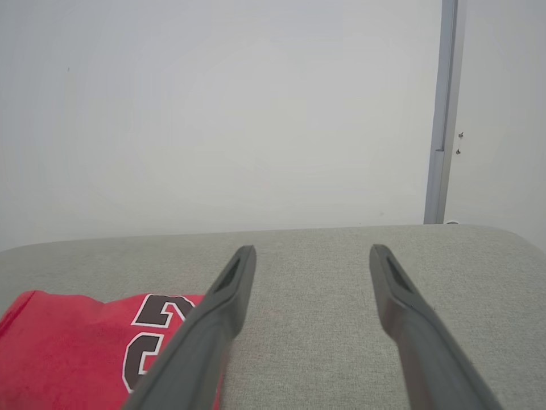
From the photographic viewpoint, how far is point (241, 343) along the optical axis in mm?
279

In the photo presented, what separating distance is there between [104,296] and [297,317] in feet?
0.86

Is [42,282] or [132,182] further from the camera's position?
[132,182]

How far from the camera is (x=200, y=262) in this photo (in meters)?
0.43

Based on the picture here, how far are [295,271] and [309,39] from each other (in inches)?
16.97

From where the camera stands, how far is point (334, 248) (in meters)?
0.42

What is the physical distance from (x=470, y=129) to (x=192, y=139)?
608mm

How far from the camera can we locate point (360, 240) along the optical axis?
1.411ft

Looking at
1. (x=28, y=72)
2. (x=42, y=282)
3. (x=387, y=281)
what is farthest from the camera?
(x=28, y=72)

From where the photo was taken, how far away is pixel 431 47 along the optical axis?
1.611 feet

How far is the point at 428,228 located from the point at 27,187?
0.93 meters

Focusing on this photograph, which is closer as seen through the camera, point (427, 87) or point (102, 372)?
point (102, 372)

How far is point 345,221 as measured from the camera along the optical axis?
0.66 metres

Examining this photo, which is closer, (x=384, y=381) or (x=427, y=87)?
(x=384, y=381)

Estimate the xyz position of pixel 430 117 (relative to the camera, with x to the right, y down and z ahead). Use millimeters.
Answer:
(328, -183, 543)

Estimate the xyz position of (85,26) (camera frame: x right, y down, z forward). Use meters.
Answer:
(-0.365, -0.348, 0.565)

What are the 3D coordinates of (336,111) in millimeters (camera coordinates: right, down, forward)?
(134, -194, 566)

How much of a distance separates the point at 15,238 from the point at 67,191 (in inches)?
10.09

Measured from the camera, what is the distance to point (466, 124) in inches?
21.62

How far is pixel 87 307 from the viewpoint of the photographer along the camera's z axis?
0.27 metres

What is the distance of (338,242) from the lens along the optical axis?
43.3cm

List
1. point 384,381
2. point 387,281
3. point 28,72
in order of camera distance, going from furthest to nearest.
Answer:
point 28,72
point 384,381
point 387,281

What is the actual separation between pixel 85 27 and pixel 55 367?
611 millimetres
